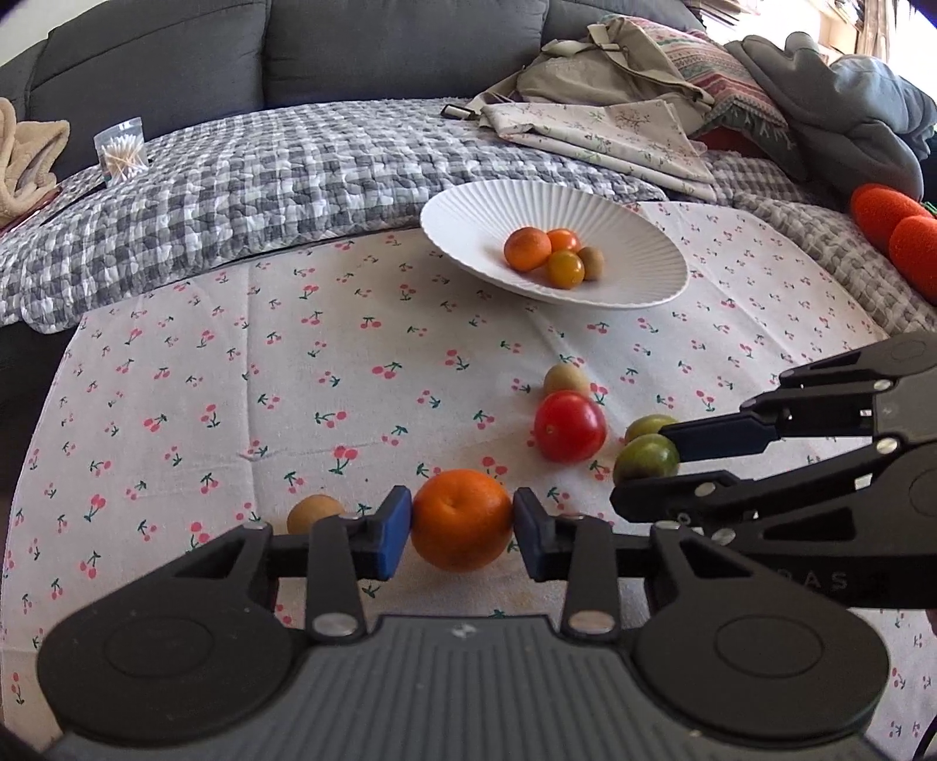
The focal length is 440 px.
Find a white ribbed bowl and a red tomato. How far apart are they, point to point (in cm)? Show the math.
White ribbed bowl: at (469, 220), depth: about 35.1 cm
Red tomato: at (571, 421), depth: about 20.8 cm
Offset across the image: about 16.8 cm
Depth offset = 35.1 - 20.8 = 14.3 cm
Total distance = sqrt(offset across the image^2 + depth offset^2) = sqrt(16.8^2 + 14.3^2) = 22.1 cm
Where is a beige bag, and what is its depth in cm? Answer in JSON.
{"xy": [616, 67], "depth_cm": 59.9}
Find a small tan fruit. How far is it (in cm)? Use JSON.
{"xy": [317, 503], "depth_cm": 17.9}
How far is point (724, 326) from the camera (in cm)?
32.0
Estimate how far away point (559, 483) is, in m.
0.21
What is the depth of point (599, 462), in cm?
22.4
